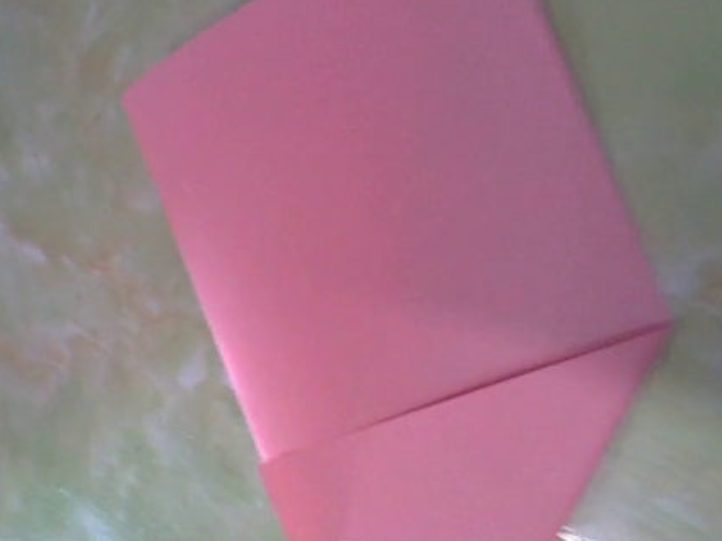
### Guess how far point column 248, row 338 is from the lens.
0.179 meters or so.

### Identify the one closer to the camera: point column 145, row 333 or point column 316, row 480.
point column 316, row 480

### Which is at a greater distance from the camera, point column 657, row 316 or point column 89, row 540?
Point column 89, row 540 is further away.

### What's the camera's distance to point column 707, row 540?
0.127 meters, roughly.

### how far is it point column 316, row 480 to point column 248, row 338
It's about 0.042 meters.

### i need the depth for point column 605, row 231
That's 0.133 meters.

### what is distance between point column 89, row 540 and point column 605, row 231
Close to 0.198 meters.

